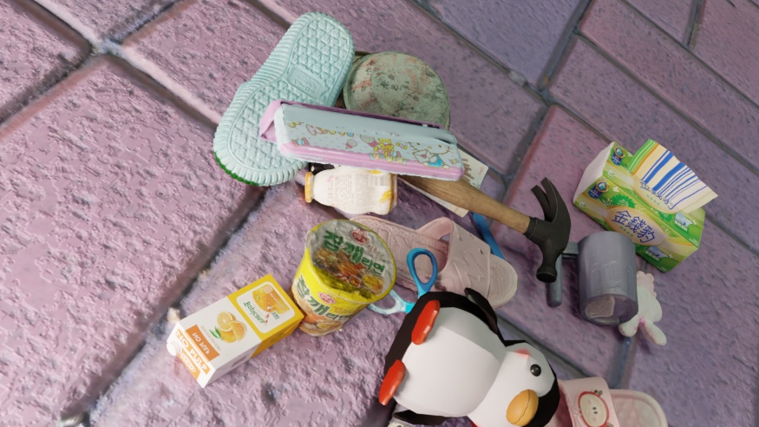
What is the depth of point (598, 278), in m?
1.05
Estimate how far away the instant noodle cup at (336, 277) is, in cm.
83.3
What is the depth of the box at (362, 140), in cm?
89.4
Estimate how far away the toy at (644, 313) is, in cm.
113.1
